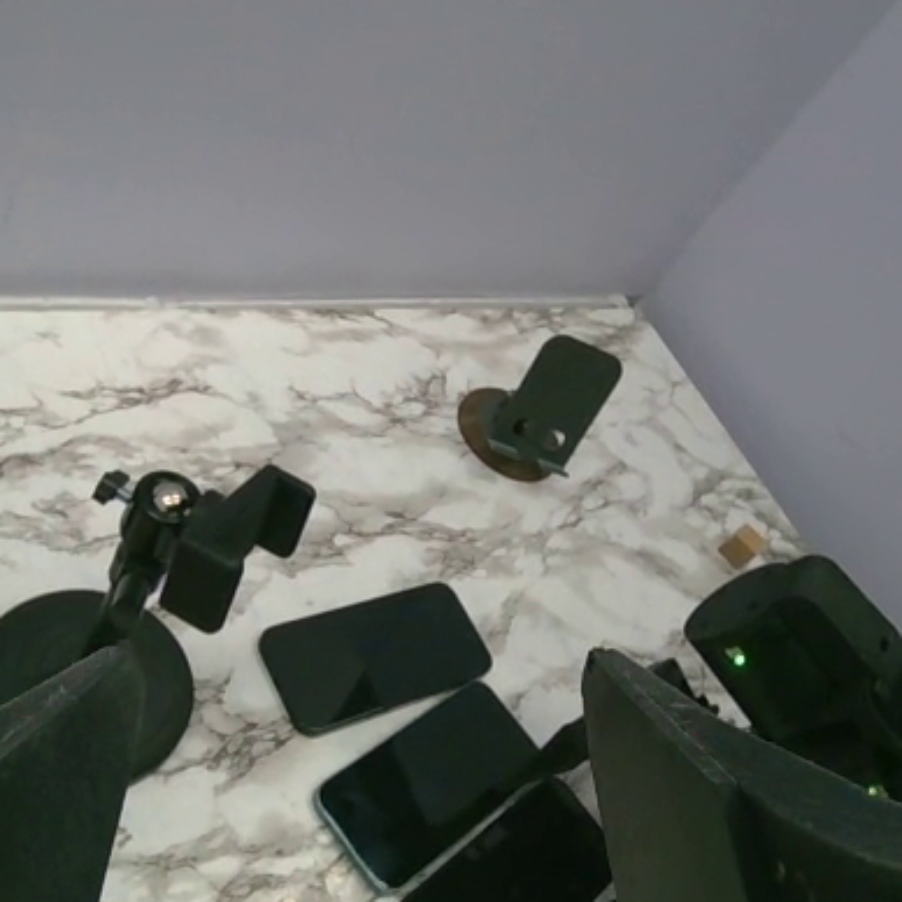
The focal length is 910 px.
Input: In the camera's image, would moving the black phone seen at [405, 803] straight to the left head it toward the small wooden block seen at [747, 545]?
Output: No
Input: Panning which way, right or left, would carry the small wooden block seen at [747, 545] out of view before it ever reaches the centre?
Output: Left
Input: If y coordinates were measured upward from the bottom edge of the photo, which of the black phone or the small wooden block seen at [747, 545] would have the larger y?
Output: The small wooden block
